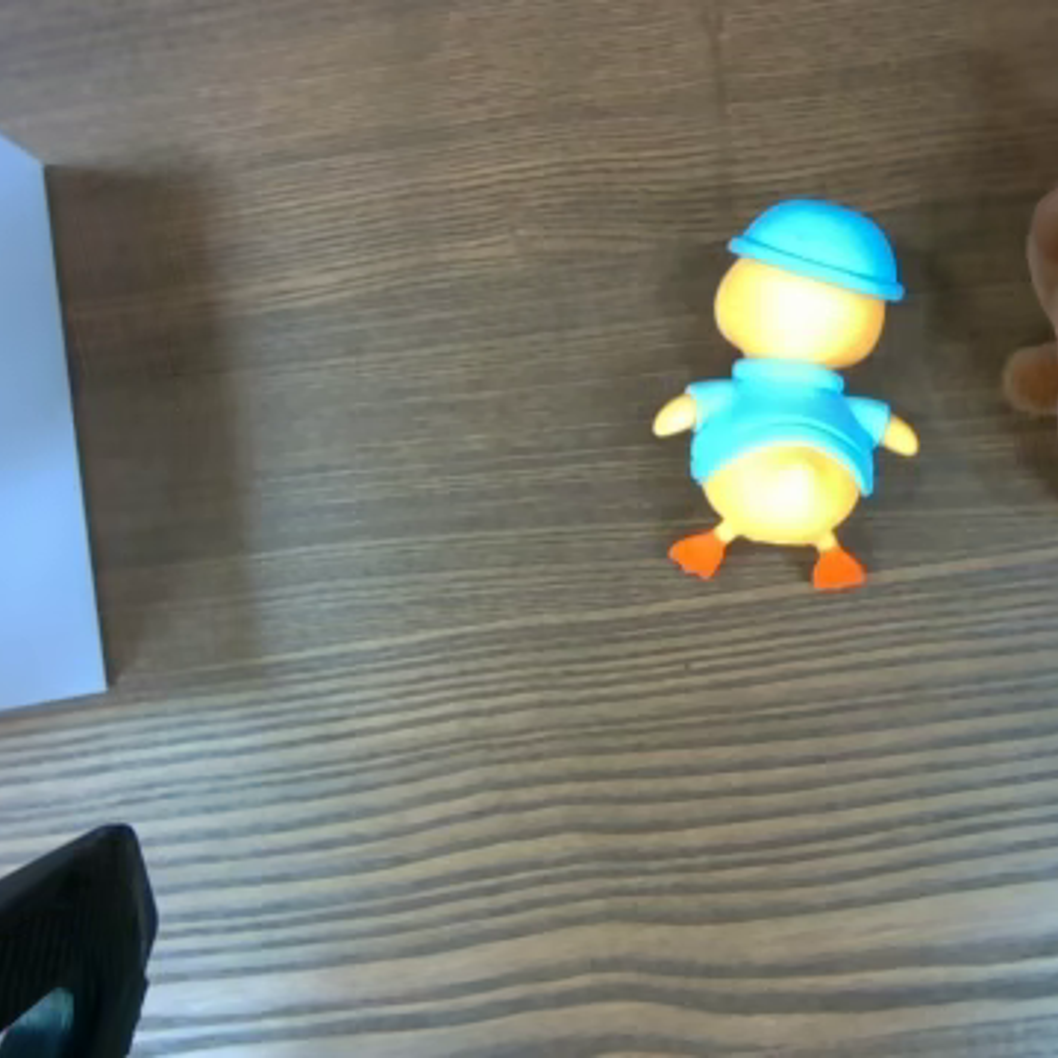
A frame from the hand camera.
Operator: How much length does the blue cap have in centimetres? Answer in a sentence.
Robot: The real-world length of the blue cap comes to approximately 4.3 centimeters.
